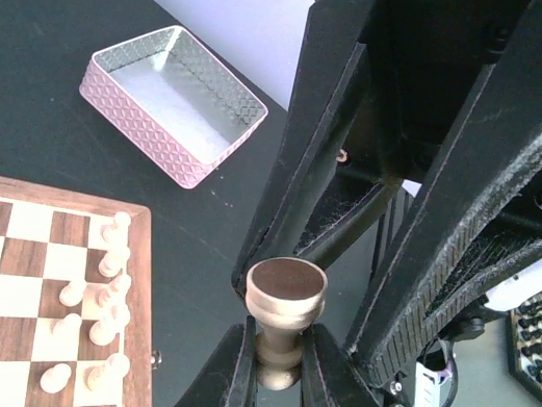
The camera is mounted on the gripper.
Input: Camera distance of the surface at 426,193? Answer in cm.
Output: 7
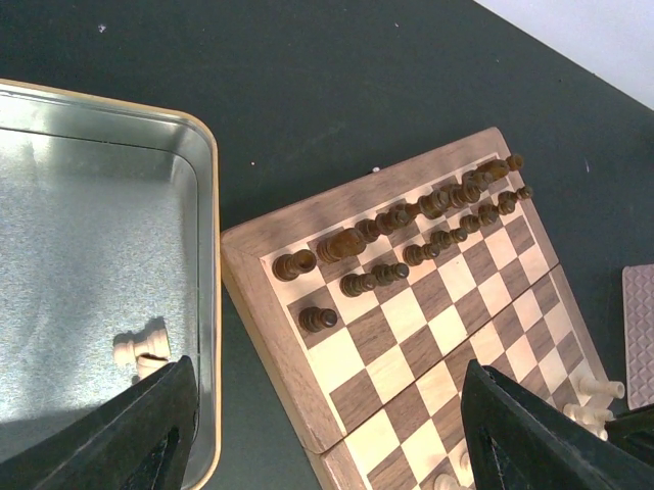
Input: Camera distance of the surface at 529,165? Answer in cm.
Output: 43
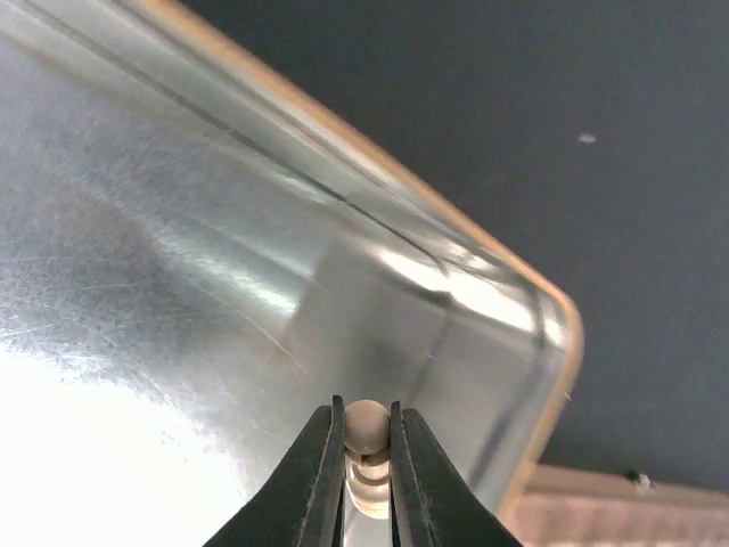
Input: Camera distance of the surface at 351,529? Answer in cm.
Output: 15
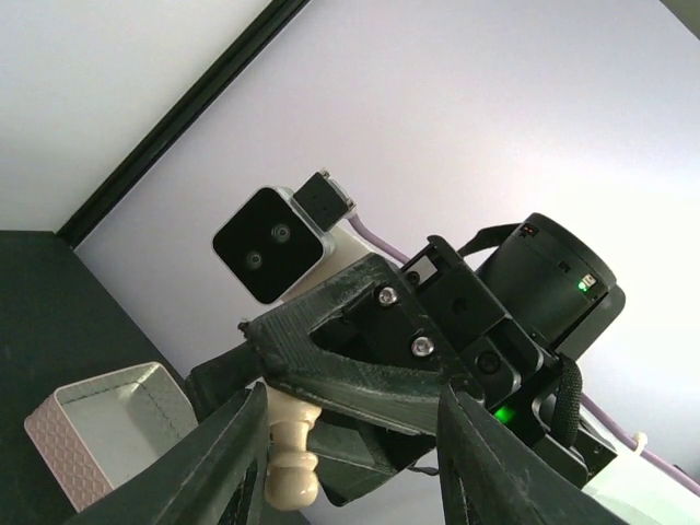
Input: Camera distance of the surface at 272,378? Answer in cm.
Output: 9
